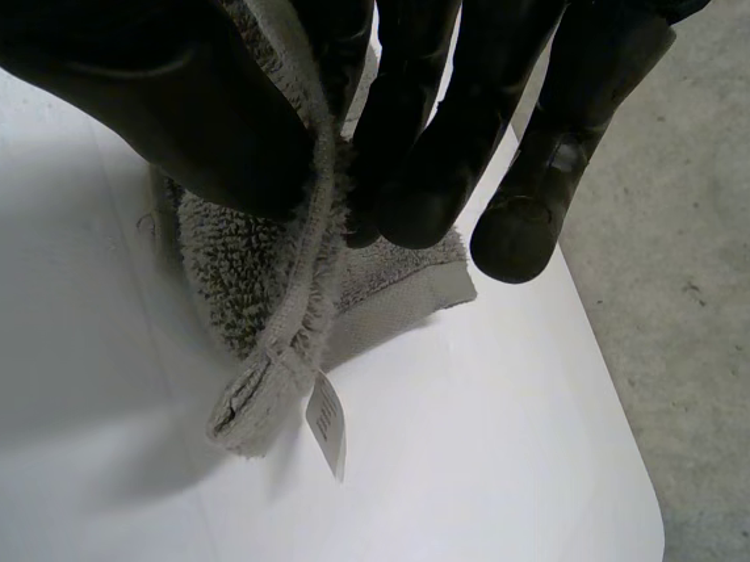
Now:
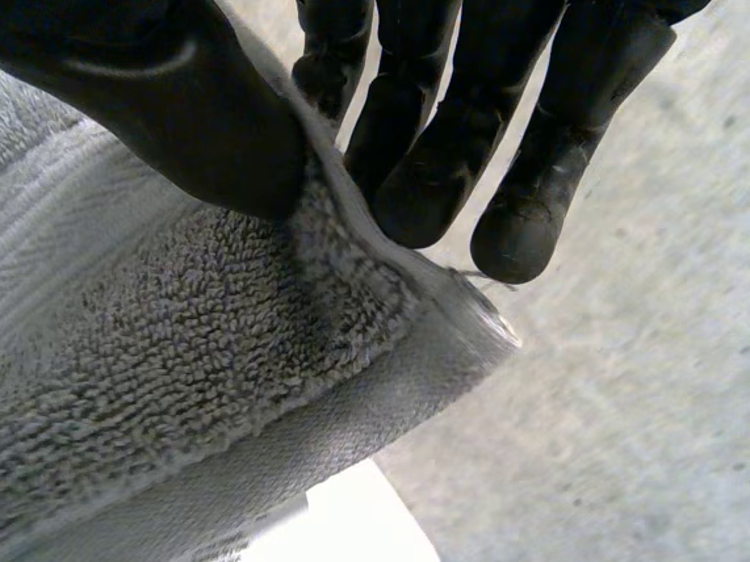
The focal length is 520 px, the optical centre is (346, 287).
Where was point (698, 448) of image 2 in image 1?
out of view
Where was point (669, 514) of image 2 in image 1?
out of view
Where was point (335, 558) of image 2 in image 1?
[585, 454]
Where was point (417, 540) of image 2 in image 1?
[641, 471]
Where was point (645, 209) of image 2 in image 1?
out of view
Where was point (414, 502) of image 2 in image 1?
[645, 426]
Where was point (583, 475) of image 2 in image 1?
out of view
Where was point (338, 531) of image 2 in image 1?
[585, 423]
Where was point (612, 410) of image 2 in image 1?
out of view
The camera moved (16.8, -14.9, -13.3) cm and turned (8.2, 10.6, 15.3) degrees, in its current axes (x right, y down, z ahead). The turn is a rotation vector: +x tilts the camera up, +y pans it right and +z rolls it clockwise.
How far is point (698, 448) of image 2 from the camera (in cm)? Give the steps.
Match in image 1: out of view, so can't triangulate
Estimated depth ≈ 58.1 cm
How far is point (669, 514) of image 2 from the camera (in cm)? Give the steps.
Match in image 1: out of view, so can't triangulate
Estimated depth ≈ 60.2 cm
